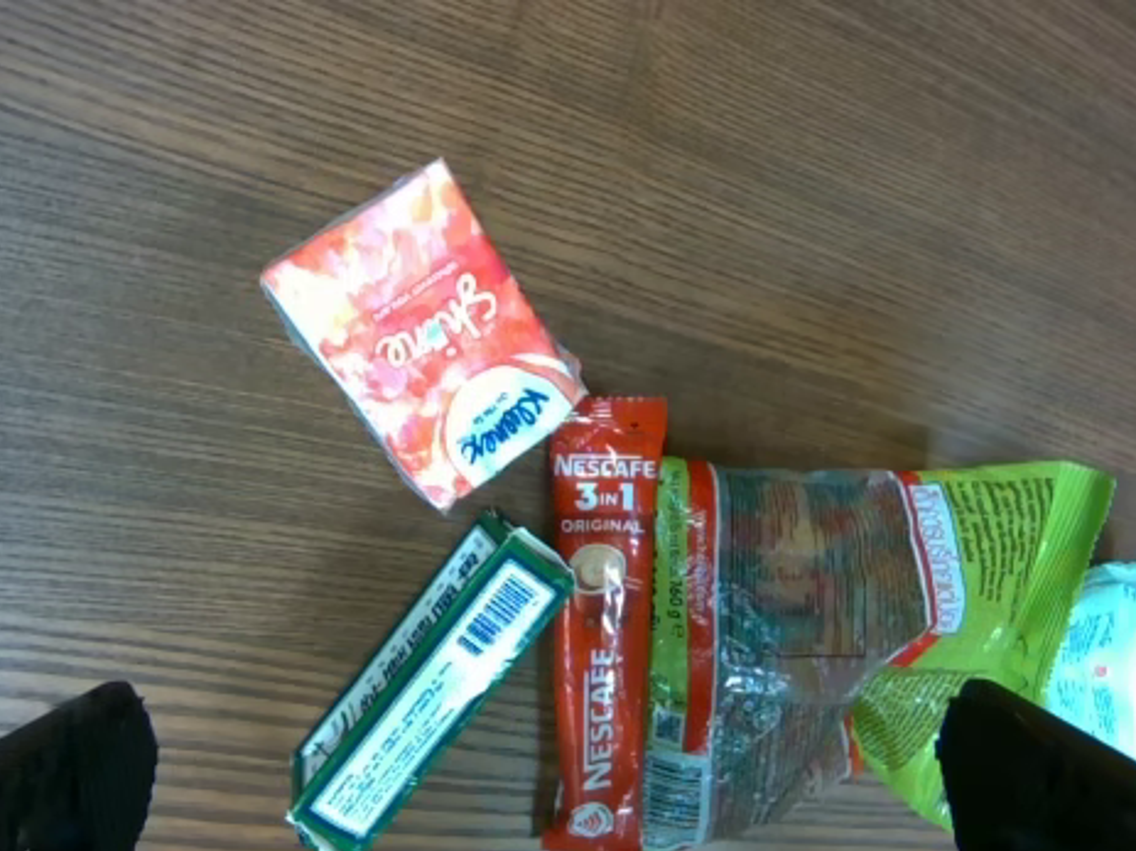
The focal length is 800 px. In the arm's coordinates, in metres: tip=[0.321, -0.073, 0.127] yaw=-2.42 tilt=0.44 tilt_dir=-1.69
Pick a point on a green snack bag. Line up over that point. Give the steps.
Green snack bag: pixel (1009, 518)
Spot straight below the gripper: (383, 481)
Error right in the image ≈ 0.196 m
Error up in the image ≈ -0.017 m
Image right, in the arm's axes = (cos(yaw), sin(yaw)) = (cos(-2.42), sin(-2.42)) = (-0.751, -0.661)
Image up, in the arm's axes = (-sin(yaw), cos(yaw)) = (0.661, -0.751)
Move = error right × image right + error up × image up = 0.196 × (-0.751, -0.661) + (-0.017) × (0.661, -0.751) = (-0.158, -0.117) m
New position = tip + move = (0.321, -0.073) + (-0.158, -0.117) = (0.163, -0.190) m
Distance to move = √((-0.158)² + (-0.117)²) = 0.197 m
Lined up already (within 0.02 m)? 0.197 ≥ 0.02, so no
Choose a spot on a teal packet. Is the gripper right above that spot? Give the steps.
Teal packet: pixel (420, 663)
Spot straight below the gripper: (383, 481)
Error right in the image ≈ 0.003 m
Error up in the image ≈ -0.042 m
Image right, in the arm's axes = (cos(yaw), sin(yaw)) = (cos(-2.42), sin(-2.42)) = (-0.751, -0.661)
Image up, in the arm's axes = (-sin(yaw), cos(yaw)) = (0.661, -0.751)
Move = error right × image right + error up × image up = 0.003 × (-0.751, -0.661) + (-0.042) × (0.661, -0.751) = (-0.030, 0.030) m
New position = tip + move = (0.321, -0.073) + (-0.030, 0.030) = (0.291, -0.043) m
Distance to move = √((-0.030)² + 0.030²) = 0.042 m
Lined up (within 0.02 m)? 0.042 ≥ 0.02, so no
